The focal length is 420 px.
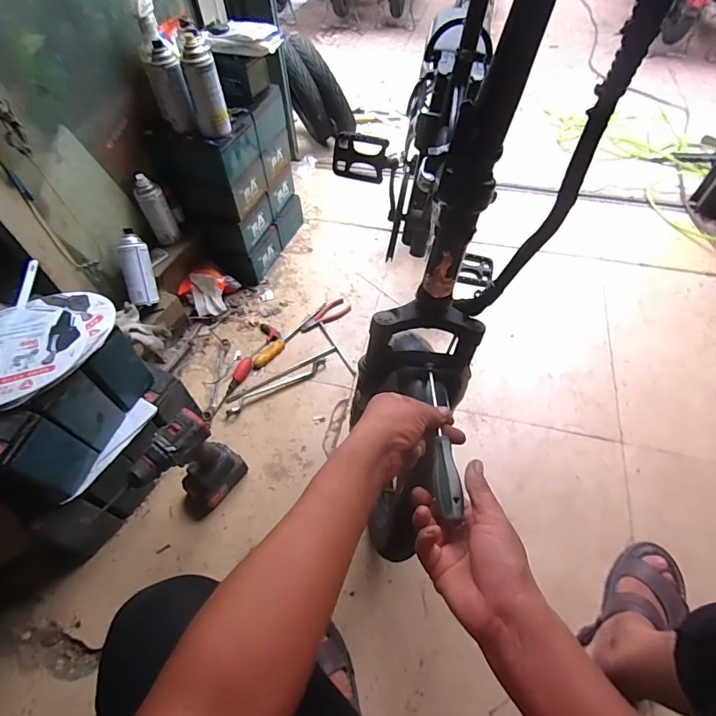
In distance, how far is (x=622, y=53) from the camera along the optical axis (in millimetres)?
314

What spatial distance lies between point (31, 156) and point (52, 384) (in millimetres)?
411

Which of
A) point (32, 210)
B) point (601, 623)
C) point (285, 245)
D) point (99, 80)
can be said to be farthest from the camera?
point (285, 245)

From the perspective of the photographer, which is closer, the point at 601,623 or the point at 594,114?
the point at 594,114

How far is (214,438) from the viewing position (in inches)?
36.27

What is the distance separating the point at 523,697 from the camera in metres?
0.314

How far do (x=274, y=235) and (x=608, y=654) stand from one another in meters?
1.158

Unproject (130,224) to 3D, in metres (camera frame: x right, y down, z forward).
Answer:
(-0.536, -0.314, 0.998)

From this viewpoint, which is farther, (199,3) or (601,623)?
(199,3)

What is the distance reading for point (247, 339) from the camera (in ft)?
3.579

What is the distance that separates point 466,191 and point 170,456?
1.887 feet

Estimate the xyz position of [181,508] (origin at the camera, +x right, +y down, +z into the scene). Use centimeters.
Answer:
(-35.3, 29.9, 84.7)

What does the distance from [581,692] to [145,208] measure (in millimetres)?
1105

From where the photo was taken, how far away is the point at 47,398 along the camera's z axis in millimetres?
604

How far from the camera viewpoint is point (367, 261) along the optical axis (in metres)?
1.246

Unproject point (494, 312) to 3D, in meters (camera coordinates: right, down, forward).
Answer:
(0.358, -0.120, 1.109)

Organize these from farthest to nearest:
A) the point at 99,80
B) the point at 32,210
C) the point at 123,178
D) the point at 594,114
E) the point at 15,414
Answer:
1. the point at 123,178
2. the point at 99,80
3. the point at 32,210
4. the point at 15,414
5. the point at 594,114

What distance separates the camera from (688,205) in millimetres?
1372

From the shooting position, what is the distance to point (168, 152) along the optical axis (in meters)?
1.001

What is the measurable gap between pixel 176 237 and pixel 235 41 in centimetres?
44.8

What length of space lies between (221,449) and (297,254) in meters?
0.664

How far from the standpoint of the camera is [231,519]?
0.839m
